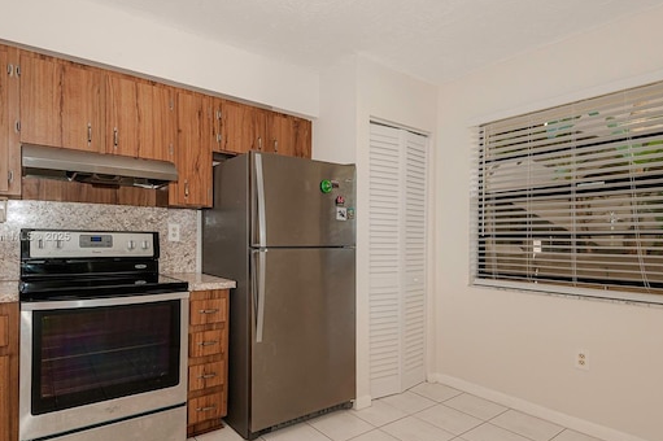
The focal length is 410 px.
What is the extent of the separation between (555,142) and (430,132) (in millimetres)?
1026

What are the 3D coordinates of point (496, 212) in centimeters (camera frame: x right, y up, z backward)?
(130, 6, -326)

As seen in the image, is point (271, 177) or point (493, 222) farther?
point (493, 222)

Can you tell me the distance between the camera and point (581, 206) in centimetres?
277

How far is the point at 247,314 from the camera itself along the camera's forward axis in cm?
249

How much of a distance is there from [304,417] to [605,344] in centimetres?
200

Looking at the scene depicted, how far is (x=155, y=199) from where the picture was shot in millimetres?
2801

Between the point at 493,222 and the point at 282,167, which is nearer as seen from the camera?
the point at 282,167

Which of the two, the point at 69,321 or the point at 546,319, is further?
the point at 546,319

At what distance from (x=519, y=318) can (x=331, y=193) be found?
1676 mm

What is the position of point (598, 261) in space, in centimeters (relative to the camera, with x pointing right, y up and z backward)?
(174, -27, -269)

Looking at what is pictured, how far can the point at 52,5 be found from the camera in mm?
2276

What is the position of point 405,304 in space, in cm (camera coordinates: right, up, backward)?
(61, -70, -338)

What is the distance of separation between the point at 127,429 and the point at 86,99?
1.89 m

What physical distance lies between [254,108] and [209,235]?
3.38ft

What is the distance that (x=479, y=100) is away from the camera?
134 inches

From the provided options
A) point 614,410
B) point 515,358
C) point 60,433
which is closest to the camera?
point 60,433

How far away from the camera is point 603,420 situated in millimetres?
2570

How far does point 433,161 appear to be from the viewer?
366 cm

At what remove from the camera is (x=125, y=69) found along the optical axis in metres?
2.51

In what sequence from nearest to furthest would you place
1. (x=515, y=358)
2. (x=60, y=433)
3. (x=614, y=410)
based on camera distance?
(x=60, y=433) → (x=614, y=410) → (x=515, y=358)

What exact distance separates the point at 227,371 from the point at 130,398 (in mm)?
644

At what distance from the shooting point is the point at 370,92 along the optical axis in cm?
317
